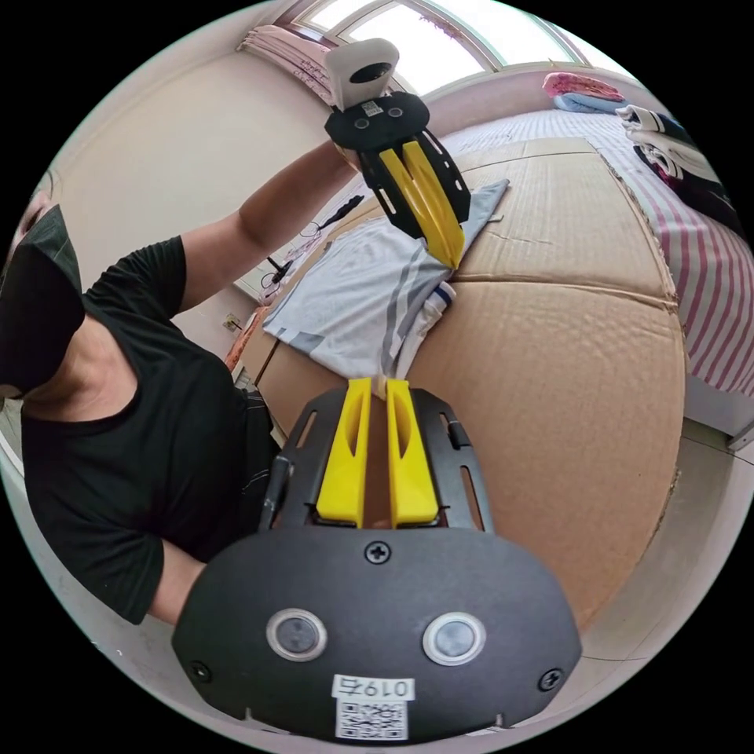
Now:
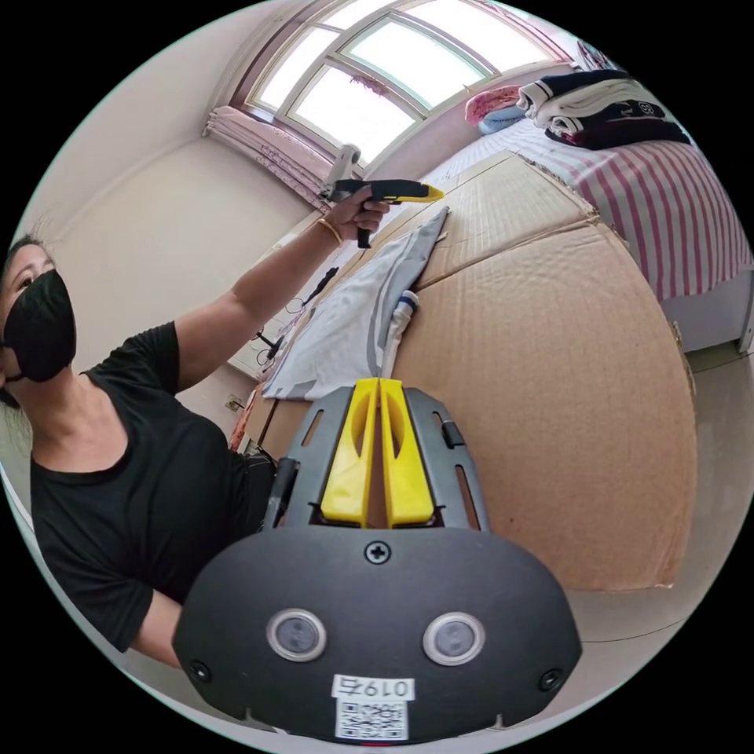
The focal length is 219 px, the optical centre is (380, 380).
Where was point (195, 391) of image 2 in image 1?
[194, 311]
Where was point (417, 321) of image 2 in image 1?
[449, 323]
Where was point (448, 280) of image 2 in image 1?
[494, 286]
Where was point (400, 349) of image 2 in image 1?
[423, 348]
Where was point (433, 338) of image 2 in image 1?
[462, 357]
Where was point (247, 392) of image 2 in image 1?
[246, 313]
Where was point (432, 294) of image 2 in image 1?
[472, 296]
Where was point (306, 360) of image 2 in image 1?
[315, 308]
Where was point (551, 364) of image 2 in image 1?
[563, 453]
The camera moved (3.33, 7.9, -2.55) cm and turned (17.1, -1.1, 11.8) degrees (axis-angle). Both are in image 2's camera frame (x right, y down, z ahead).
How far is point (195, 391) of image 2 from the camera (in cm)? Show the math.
In image 1: (194, 311)
Lens distortion: too large to triangulate
Estimated depth ≈ 176.8 cm
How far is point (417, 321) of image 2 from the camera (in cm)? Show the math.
In image 1: (449, 323)
Lens distortion: small
Without the rotation = (449, 323) rotated by (-17.1, 1.1, -11.8) degrees = (445, 376)
Disparity in y = 376 − 321 = 55 px
Pixels from centre = 376 − 380 = -4 px
Depth = (focal length × move down − pixels from centre × move ahead) / disparity = (219 × 7.9 − (-4) × (-2.55)) / 55 = (1730.1 − 10.2) / 55 = 1719.9 / 55 = 31.3 cm
